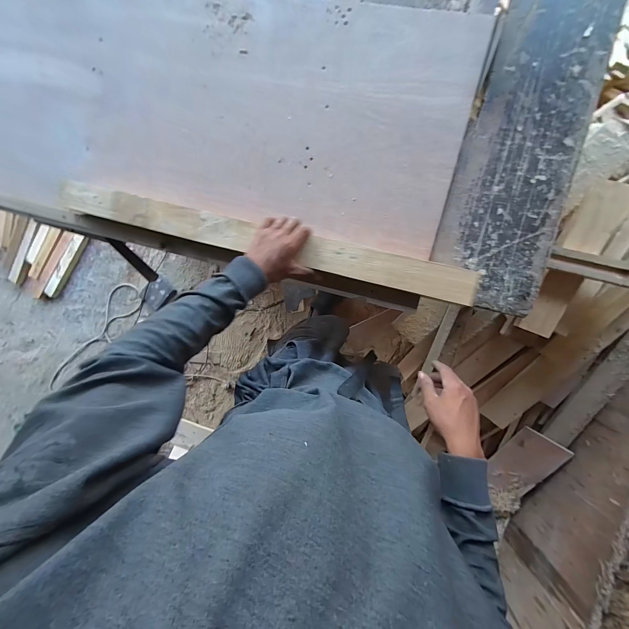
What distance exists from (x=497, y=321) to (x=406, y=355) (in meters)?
0.386

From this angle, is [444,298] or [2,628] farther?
[444,298]

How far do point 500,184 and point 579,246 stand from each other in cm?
54.8

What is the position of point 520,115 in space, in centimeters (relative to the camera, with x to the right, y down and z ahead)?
(37.6, -36.3, 51.6)

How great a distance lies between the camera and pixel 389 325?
118.5cm

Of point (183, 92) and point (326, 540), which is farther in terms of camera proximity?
point (183, 92)

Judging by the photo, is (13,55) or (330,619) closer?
(330,619)

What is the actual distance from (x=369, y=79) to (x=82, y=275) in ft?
6.213

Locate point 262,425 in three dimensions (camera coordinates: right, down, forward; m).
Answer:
(-0.046, 0.100, 0.254)

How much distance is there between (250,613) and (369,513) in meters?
0.109

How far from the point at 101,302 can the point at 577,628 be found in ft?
8.532

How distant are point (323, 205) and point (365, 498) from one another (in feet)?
1.654

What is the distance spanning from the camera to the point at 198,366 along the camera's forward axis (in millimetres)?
1582

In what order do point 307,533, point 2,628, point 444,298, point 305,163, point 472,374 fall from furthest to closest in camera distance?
point 472,374, point 305,163, point 444,298, point 307,533, point 2,628

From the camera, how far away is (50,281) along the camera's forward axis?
1673mm

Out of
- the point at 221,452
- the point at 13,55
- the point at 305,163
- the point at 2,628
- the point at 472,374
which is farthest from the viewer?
the point at 472,374

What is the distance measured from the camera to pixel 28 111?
0.656 metres

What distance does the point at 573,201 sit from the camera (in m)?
0.926

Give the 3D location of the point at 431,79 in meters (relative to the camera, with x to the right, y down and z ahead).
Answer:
(0.214, -0.429, 0.515)

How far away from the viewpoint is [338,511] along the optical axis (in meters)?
0.194

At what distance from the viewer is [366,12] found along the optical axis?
1.776ft

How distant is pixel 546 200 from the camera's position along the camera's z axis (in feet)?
1.678

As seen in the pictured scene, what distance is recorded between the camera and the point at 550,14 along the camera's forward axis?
503 millimetres
